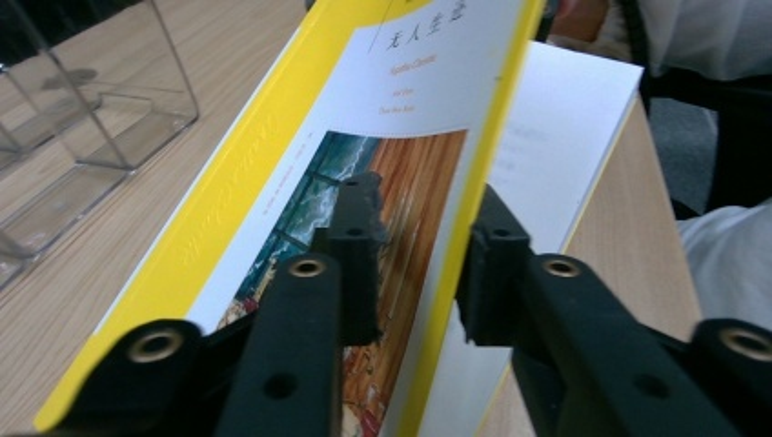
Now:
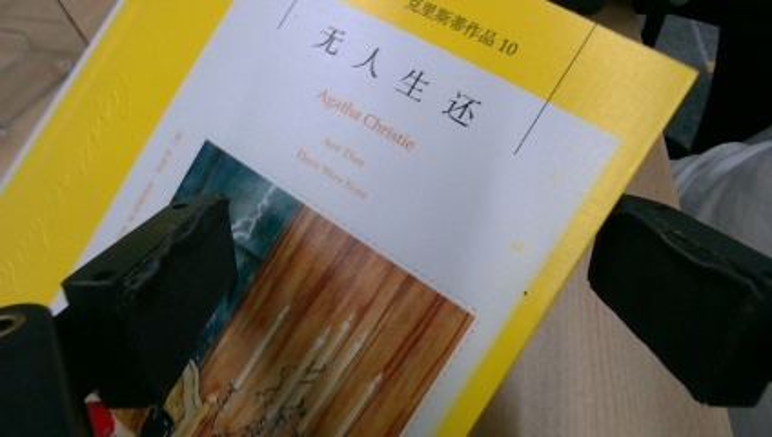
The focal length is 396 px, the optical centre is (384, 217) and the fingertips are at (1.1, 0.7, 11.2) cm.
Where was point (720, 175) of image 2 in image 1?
[725, 229]
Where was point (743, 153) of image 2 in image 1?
[744, 214]
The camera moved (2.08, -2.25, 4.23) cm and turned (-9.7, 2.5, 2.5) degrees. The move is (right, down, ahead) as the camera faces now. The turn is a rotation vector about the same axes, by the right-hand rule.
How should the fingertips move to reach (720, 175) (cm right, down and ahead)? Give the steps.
In image 1: (725, 229)
Lens distortion: small
Without the rotation = (725, 229) rotated by (9.7, -2.5, -2.5) degrees = (699, 148)
Disparity in y = 148 - 175 = -27 px
Pixels from centre = 148 - 217 = -69 px
Depth = (focal length * move down - pixels from centre * move ahead) / disparity = (396 * (-2.25) - (-69) * 4.23) / (-27) = (-891 - (-291.87)) / (-27) = -599.13 / (-27) = 22.2 cm
Right of the camera ~ 19.1 cm
Down from the camera ~ -2.4 cm
Offset = (right, down, depth) - fingertips = (19.1, -2.4, 22.2) - (1.1, 0.7, 11.2) = (18.0, -3.1, 11.0) cm
Is that point where the fingertips would close? no
